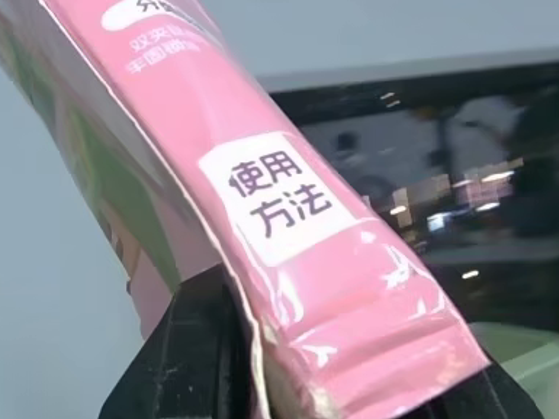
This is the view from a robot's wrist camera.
The distance from the camera to the point at column 118, row 28 is 3.6 inches.
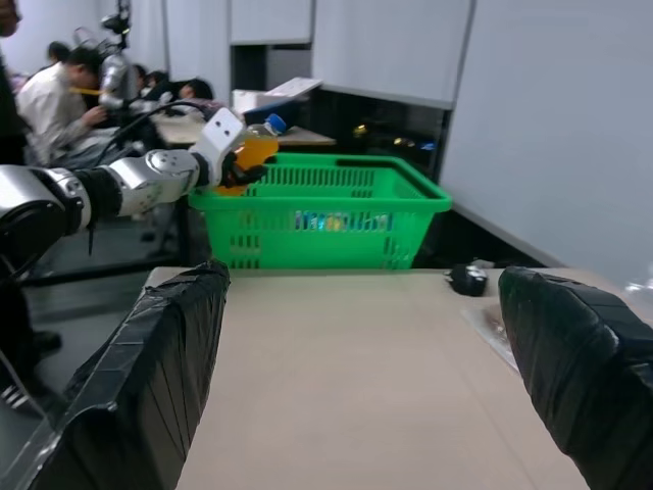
The distance from the camera to the point at column 300, row 174 is 32.9 inches.
